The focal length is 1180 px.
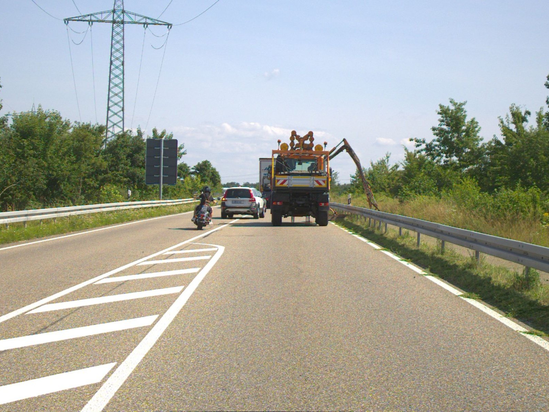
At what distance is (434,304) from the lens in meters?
15.2

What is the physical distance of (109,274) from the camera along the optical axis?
19.4 m

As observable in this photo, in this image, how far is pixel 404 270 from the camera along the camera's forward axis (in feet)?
69.6

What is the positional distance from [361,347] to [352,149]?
1607 inches

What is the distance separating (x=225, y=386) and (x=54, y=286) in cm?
868

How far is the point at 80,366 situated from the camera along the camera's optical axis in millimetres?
9887

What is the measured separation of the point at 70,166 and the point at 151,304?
175 ft

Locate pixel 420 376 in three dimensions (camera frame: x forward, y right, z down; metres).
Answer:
(9.56, 1.18, 1.38)

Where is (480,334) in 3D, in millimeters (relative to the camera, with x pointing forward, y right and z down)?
(12257, 2139, 1321)

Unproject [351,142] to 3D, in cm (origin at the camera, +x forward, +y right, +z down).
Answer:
(5171, 338, -277)

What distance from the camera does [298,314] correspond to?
14.0 meters

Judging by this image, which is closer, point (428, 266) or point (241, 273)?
point (241, 273)

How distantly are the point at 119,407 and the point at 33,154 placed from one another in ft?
198

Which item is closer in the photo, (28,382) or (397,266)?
(28,382)

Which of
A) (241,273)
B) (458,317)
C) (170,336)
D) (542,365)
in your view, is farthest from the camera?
(241,273)

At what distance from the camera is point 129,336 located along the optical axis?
466 inches

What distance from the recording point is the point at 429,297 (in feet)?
53.1

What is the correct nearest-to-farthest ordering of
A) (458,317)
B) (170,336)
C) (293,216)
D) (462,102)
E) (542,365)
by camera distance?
1. (542,365)
2. (170,336)
3. (458,317)
4. (293,216)
5. (462,102)

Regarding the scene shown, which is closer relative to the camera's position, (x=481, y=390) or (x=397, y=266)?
(x=481, y=390)

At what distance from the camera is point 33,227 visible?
106 feet

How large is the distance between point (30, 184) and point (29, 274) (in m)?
44.2

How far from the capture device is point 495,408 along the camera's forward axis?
8.18 m

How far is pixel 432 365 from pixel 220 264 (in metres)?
12.5
